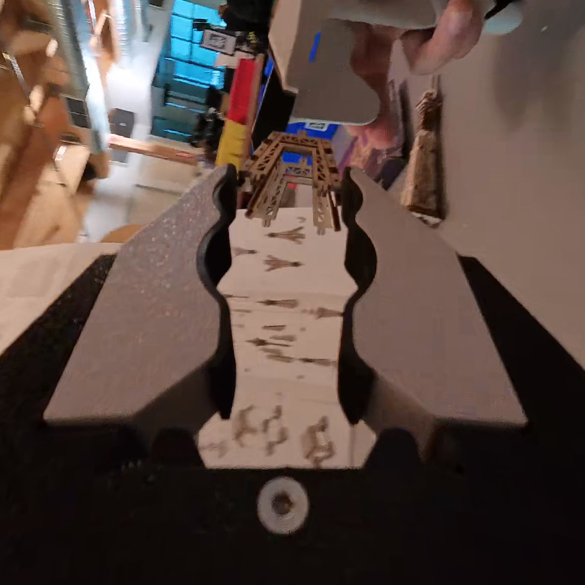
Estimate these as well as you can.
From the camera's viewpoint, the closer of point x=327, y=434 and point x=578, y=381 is point x=578, y=381.
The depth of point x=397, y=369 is 7.4 cm.
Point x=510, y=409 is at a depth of 7.0 cm.
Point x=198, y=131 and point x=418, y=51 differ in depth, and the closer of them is point x=418, y=51.
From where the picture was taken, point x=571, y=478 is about 6.3 cm away.
